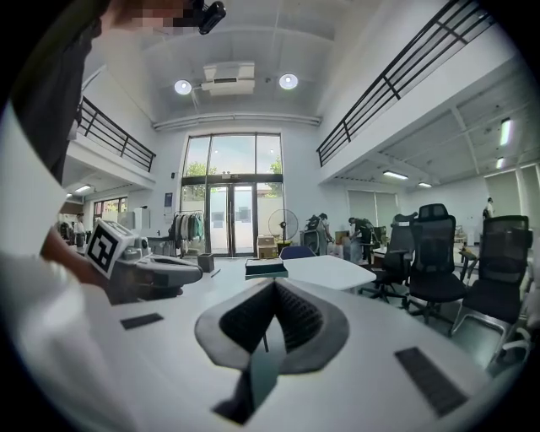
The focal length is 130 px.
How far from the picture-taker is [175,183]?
11.884ft

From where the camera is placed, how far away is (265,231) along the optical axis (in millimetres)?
4255

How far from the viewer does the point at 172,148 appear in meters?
3.654

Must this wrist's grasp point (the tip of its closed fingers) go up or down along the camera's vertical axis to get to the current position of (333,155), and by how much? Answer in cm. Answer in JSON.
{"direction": "up", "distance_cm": 191.9}

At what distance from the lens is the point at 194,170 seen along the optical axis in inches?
159.58

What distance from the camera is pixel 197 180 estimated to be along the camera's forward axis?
13.111 feet

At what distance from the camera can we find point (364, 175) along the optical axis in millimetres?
4044

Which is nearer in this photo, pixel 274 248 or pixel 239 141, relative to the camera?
pixel 274 248

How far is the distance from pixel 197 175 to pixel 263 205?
2.645 metres

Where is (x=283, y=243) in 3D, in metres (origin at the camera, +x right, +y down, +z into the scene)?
(0.233, 0.795, 3.408)

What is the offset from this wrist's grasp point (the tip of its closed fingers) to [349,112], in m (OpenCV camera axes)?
(1.884, -2.628, 2.316)

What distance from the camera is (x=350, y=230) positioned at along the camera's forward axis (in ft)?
14.425

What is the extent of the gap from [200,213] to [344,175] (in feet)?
17.082

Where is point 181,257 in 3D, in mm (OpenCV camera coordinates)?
(-3166, 1471, 3608)

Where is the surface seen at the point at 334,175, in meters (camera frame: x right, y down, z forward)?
(1.815, -1.182, 3.610)

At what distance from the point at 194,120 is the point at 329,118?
15.746 feet

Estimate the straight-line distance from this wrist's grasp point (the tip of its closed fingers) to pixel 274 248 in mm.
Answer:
3355

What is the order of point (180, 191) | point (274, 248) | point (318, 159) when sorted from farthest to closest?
point (318, 159), point (180, 191), point (274, 248)

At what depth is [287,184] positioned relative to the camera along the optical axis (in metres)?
4.235

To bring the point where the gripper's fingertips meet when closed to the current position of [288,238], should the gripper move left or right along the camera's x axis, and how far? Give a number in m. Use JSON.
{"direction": "right", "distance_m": 0.407}

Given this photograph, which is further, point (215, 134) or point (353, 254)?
point (215, 134)

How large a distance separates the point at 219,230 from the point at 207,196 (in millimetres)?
1270

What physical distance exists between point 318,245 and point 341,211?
2.654 meters

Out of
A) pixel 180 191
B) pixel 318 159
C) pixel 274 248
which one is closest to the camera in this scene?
pixel 274 248

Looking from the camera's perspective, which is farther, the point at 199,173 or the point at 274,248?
the point at 199,173

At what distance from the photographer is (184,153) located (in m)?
3.876

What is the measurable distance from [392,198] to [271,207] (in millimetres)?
5850
